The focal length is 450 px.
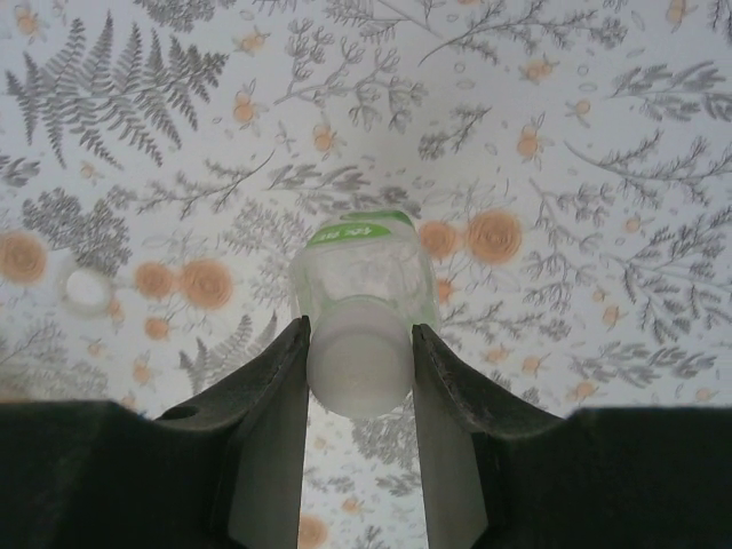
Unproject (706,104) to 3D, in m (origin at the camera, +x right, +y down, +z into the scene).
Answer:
(0.222, -0.111, 0.293)

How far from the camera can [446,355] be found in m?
0.110

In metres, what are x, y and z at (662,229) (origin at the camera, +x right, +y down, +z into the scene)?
(0.207, -0.031, 0.314)

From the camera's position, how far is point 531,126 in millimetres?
302

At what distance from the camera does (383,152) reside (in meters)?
0.310

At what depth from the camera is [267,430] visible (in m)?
0.078

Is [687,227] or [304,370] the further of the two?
[687,227]

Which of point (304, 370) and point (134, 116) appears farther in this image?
point (134, 116)

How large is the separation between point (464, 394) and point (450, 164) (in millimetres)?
248

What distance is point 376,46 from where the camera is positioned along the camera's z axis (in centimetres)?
29.4

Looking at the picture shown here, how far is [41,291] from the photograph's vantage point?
349mm

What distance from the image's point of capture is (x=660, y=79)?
29.1 cm

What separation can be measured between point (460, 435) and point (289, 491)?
5.0 cm

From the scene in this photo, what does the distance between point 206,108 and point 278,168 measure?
6.3 centimetres

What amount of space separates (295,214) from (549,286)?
0.192 meters

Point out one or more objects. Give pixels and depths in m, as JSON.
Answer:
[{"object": "green bottle", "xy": [364, 281], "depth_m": 0.157}, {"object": "small white cap", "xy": [87, 287], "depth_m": 0.347}]

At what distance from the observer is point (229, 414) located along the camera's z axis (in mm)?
72

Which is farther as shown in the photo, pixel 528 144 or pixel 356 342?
pixel 528 144
